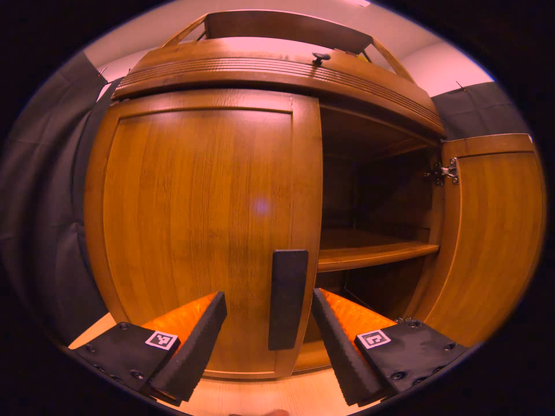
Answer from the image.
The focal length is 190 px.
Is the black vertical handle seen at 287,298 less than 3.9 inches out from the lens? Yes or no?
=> no
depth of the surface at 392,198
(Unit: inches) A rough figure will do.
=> 15
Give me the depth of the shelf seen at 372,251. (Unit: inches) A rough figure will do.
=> 10
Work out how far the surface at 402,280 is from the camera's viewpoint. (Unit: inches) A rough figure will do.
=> 13
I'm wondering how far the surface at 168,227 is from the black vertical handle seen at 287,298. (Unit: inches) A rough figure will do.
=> 5
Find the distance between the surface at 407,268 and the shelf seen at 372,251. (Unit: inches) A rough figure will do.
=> 7
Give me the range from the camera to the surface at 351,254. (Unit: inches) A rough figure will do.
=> 9
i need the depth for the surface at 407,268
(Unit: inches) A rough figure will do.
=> 12
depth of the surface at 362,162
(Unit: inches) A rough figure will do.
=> 20
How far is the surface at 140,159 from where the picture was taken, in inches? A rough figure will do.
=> 6
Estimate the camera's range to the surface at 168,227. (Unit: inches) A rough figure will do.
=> 6
